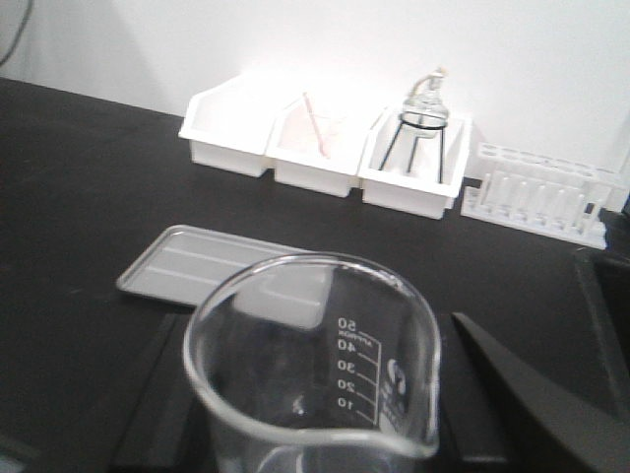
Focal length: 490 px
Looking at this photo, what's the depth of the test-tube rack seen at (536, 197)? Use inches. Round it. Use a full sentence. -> The estimated depth of the test-tube rack seen at (536, 197) from the camera is 31 inches.
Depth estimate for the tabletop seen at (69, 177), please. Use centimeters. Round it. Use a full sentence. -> Looking through the camera, the tabletop seen at (69, 177) is about 79 centimeters away.
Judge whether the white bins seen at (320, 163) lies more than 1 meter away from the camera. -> No
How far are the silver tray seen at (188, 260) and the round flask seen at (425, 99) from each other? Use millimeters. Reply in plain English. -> Straight-line distance, the silver tray seen at (188, 260) to the round flask seen at (425, 99): 457 millimeters.
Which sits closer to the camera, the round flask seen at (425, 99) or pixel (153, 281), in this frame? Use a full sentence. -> Of the round flask seen at (425, 99) and pixel (153, 281), the lower depth value goes to pixel (153, 281).
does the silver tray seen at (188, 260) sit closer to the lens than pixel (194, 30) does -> Yes
